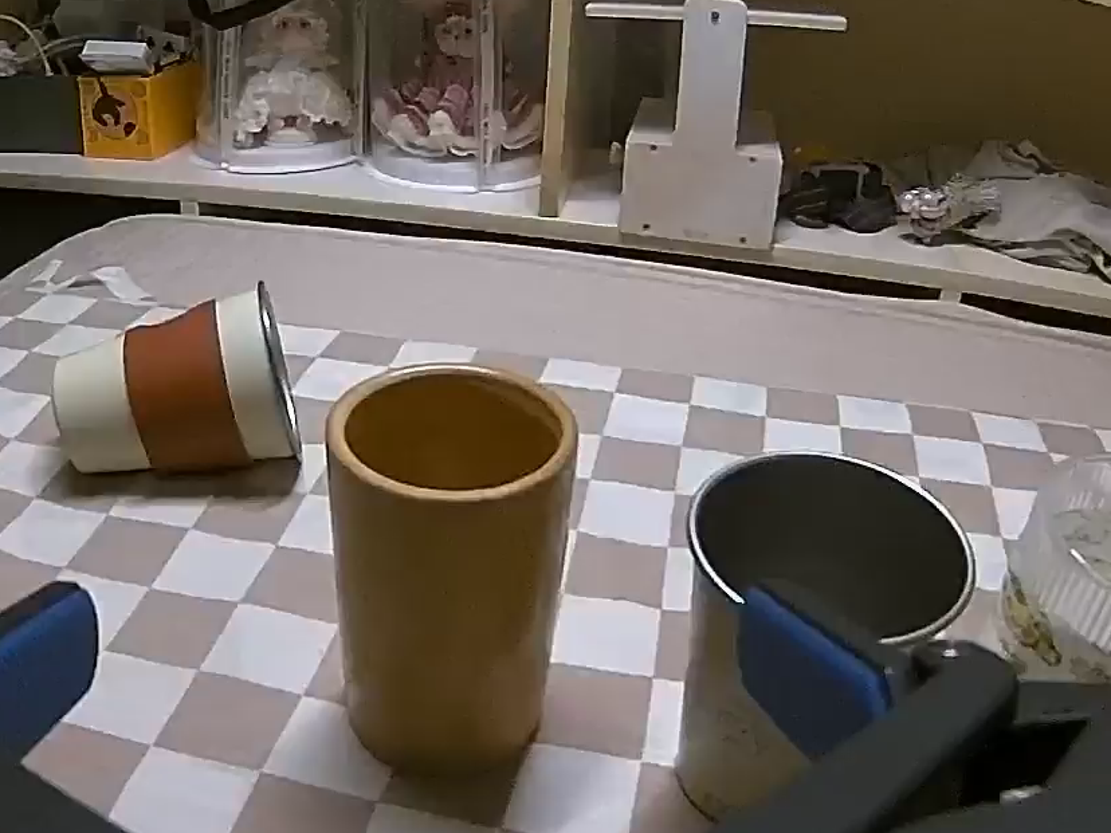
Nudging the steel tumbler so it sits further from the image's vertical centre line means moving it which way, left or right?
Right.
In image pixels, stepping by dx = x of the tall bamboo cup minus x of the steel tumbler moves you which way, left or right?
Left.
